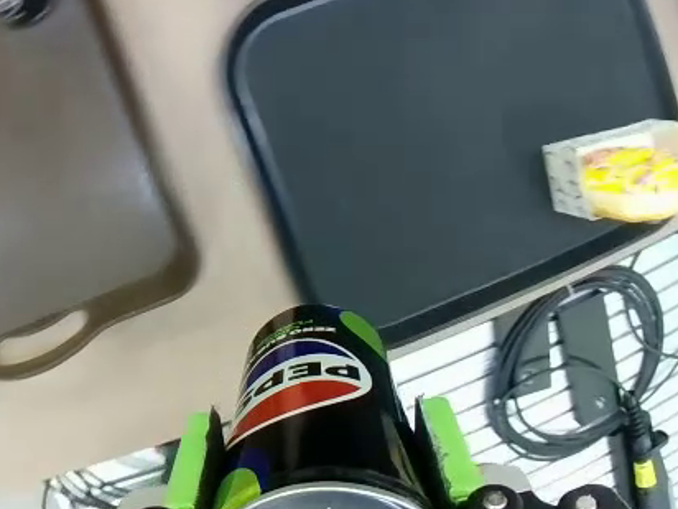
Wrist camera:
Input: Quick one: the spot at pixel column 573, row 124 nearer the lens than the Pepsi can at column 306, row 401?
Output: nope
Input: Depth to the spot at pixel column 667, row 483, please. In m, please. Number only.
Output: 0.66
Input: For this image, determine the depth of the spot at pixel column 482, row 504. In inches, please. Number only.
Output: 4
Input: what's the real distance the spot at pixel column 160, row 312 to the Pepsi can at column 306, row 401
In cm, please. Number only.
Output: 31
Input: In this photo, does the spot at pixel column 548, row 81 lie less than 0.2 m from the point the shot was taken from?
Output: nope
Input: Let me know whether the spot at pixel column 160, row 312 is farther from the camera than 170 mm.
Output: yep
